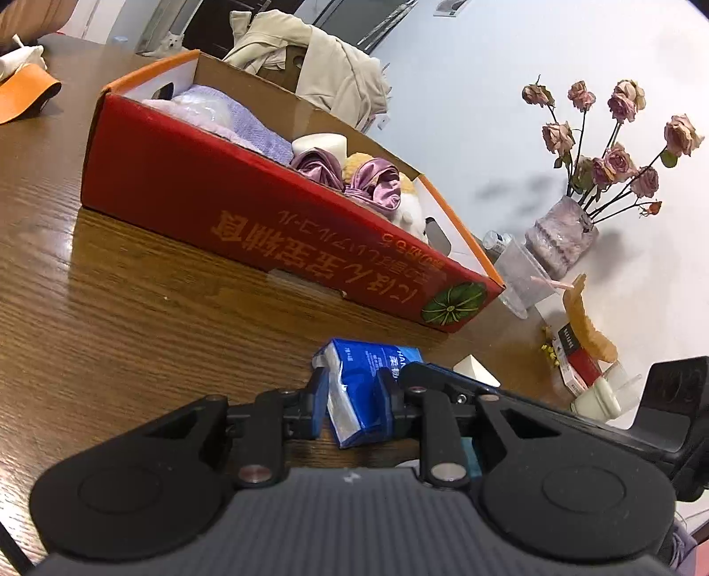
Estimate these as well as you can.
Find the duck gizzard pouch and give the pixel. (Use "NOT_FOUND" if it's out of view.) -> NOT_FOUND
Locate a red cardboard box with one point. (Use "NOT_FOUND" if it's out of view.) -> column 266, row 229
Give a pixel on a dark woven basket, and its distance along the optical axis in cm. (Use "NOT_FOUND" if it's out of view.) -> NOT_FOUND
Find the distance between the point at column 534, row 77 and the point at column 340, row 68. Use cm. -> Approx. 69.3 centimetres
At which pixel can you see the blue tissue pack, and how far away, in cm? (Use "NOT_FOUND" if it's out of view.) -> column 359, row 381, 15.5 centimetres
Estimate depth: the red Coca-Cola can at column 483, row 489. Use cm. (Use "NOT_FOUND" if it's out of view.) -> NOT_FOUND
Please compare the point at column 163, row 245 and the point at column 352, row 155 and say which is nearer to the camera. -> The point at column 163, row 245
